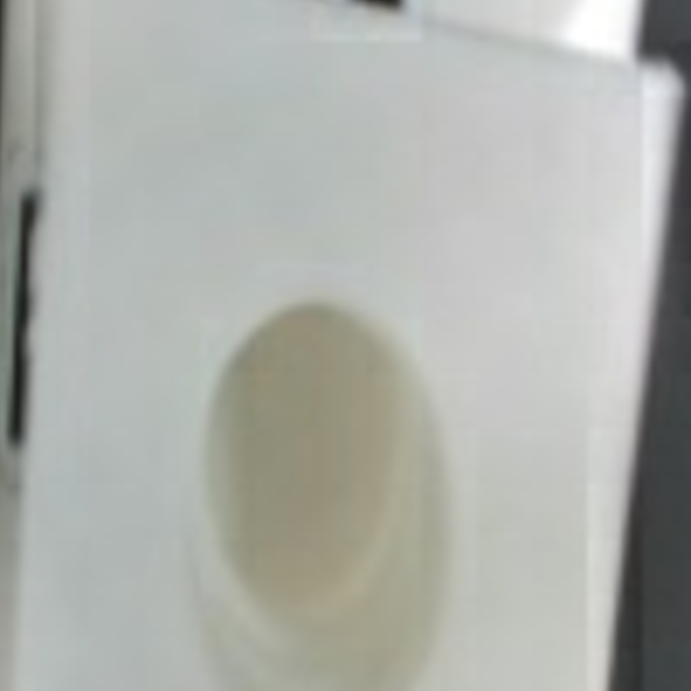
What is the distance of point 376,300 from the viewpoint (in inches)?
3.99

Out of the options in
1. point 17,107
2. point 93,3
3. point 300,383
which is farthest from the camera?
point 17,107

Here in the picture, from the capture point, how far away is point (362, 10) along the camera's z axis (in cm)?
9.9

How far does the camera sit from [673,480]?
17.2cm

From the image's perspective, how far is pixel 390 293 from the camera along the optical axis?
101 mm

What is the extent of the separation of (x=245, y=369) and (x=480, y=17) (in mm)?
51

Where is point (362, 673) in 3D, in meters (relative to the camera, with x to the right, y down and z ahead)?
(0.002, 0.019, 0.113)

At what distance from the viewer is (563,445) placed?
4.07 inches

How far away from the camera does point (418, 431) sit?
10.9cm

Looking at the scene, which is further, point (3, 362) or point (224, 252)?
point (3, 362)

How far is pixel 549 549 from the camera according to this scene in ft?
0.341

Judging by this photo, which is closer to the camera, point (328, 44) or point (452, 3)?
point (328, 44)

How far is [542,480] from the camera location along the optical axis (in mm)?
104

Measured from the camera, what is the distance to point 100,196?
0.321 feet

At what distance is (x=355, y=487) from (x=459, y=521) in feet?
0.073

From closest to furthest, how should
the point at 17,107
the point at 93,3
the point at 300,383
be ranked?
the point at 93,3
the point at 300,383
the point at 17,107

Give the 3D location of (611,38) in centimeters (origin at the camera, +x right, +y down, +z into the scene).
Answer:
(3.7, -2.4, 15.9)

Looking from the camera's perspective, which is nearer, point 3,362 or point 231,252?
point 231,252

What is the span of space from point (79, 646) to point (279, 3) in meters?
0.038

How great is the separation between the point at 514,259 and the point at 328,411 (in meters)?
0.027

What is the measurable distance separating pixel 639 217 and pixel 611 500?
1.5 centimetres

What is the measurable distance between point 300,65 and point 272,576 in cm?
3.8

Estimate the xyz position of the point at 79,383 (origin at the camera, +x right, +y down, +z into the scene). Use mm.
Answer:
(-25, 2, 99)
